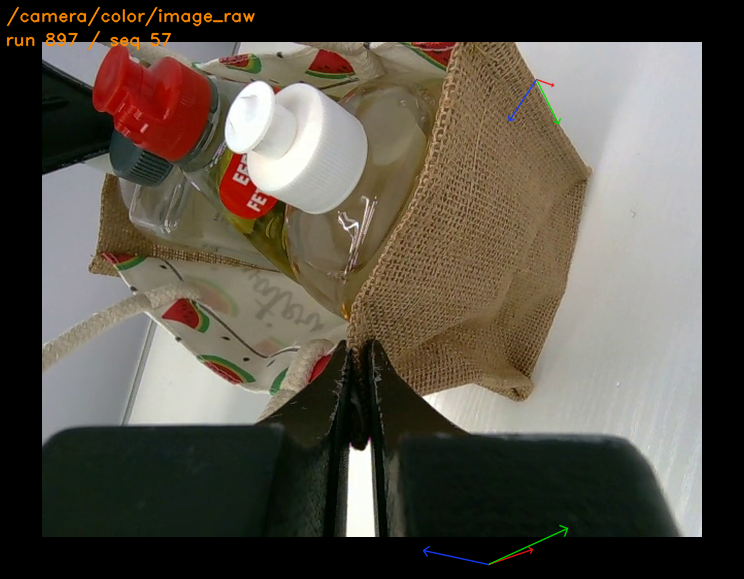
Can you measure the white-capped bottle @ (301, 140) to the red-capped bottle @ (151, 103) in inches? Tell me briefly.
2.2 inches
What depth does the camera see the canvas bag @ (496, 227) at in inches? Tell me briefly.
That's 5.6 inches.
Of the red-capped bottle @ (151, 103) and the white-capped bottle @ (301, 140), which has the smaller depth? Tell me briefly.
The closer one is the white-capped bottle.
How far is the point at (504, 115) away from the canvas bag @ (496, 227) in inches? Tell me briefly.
It comes to 1.4 inches.
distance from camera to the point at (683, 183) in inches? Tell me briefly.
Roughly 8.0 inches from the viewpoint.
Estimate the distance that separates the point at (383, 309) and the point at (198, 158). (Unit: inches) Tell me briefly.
Straight line: 3.0 inches.
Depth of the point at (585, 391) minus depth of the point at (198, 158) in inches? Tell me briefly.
Approximately 3.4 inches.
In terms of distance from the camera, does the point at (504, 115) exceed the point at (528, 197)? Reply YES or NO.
NO
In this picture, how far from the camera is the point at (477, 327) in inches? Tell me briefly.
It's 7.0 inches away.
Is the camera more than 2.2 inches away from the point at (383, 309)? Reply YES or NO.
YES
